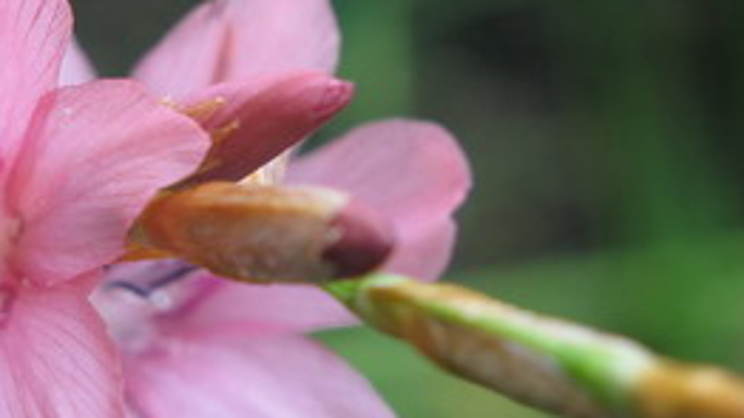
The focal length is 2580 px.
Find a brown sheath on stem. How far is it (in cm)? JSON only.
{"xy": [262, 231], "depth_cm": 14.3}
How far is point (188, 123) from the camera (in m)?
0.148
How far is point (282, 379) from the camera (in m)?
0.172
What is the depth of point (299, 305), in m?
0.173
